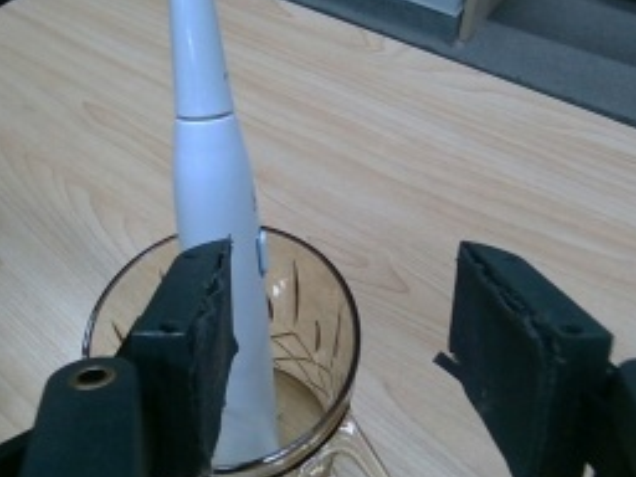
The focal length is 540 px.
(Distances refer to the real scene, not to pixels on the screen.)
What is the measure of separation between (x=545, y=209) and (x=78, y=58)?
1.112ft

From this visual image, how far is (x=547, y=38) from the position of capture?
140.5 centimetres

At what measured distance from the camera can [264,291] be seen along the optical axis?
0.546 ft

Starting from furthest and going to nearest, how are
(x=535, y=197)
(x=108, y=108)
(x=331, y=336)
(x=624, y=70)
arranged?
1. (x=624, y=70)
2. (x=108, y=108)
3. (x=535, y=197)
4. (x=331, y=336)

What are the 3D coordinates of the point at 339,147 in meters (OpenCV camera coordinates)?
(0.013, -0.056, 0.337)

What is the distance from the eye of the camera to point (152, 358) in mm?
69

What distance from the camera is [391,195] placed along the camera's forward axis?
31.4 centimetres

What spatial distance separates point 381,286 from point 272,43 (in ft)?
0.737

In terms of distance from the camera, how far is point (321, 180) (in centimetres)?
32.1

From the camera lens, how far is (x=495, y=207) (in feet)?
1.014

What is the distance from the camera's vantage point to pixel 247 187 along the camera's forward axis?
0.146 m

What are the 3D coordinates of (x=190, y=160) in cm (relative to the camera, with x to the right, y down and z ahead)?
(-3.4, -2.1, 14.1)

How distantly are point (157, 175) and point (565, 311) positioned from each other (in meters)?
0.283

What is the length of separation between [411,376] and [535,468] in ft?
0.580

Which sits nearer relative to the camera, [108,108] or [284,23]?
[108,108]

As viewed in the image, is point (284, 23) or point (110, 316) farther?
point (284, 23)

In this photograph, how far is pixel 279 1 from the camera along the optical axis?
1.451 ft

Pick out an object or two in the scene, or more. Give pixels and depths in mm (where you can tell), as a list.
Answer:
- white electric toothbrush (207, 162): 141 mm
- amber glass mug (319, 311)
